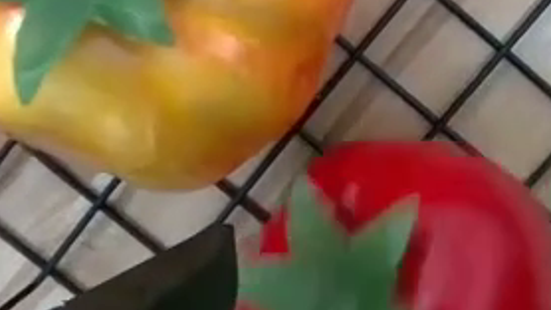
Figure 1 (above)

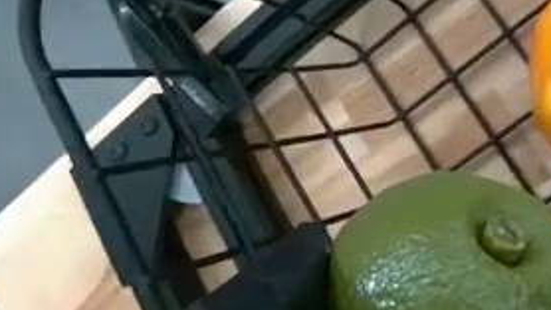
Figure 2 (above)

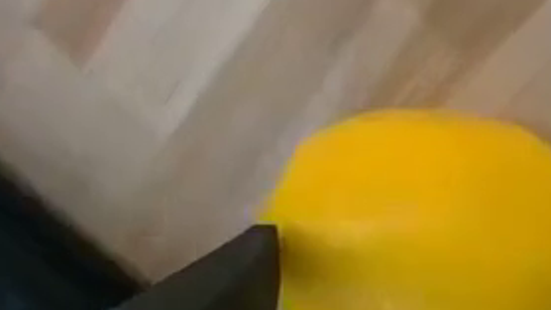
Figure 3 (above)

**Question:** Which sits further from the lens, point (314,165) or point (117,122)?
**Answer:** From the camera's viewpoint, the farther of point (117,122) and point (314,165) is point (117,122).

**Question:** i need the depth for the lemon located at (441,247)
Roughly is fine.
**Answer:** Seen from the camera, the lemon located at (441,247) lies at a depth of 101 millimeters.

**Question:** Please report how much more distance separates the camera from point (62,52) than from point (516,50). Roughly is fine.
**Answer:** Along the depth axis, point (62,52) lies beyond point (516,50) by 46 millimeters.

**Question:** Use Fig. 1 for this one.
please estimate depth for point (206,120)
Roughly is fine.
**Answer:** The estimated depth of point (206,120) from the camera is 115 millimeters.

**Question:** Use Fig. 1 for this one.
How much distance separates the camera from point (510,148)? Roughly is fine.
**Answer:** Relative to the camera, point (510,148) sits at a depth of 162 millimeters.

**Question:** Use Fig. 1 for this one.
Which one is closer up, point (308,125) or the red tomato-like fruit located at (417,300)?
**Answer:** Depth-wise, of point (308,125) and the red tomato-like fruit located at (417,300), the nearer is the red tomato-like fruit located at (417,300).

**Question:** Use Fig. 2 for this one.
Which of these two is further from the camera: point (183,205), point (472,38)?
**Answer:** Of point (183,205) and point (472,38), the one farther from the camera is point (183,205).

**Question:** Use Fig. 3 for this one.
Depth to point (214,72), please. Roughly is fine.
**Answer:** The distance between the lens and point (214,72) is 154 millimeters.

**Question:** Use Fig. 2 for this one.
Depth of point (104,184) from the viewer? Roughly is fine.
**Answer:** Point (104,184) sits 154 millimeters from the camera.

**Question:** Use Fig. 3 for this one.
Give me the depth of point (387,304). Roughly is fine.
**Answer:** From the look of it, point (387,304) is 106 millimeters from the camera.

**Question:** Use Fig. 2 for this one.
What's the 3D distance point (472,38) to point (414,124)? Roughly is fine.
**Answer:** Between point (472,38) and point (414,124), the distance is 39 millimeters.

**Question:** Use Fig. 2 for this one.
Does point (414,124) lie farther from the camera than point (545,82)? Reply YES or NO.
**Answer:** YES

